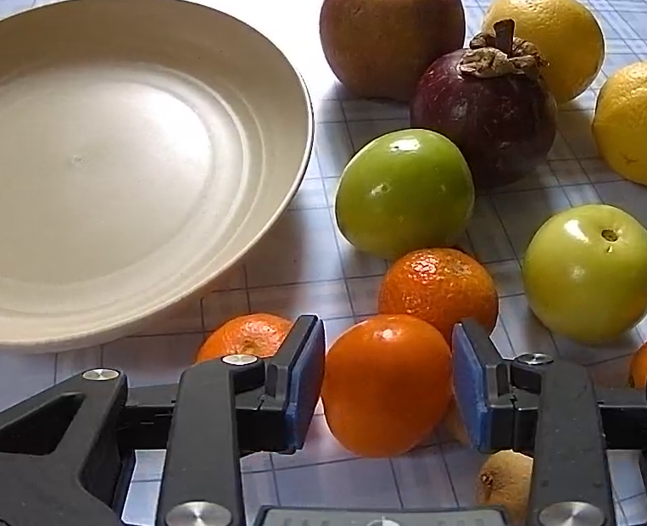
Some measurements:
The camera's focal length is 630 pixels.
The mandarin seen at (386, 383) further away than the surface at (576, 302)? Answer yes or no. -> No.
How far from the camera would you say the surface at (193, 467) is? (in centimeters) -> 7.4cm.
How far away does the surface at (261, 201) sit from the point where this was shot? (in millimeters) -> 231mm.
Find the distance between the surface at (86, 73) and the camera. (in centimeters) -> 27.3cm.
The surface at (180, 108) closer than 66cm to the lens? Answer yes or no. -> Yes.
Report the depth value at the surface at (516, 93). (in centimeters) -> 21.6cm.
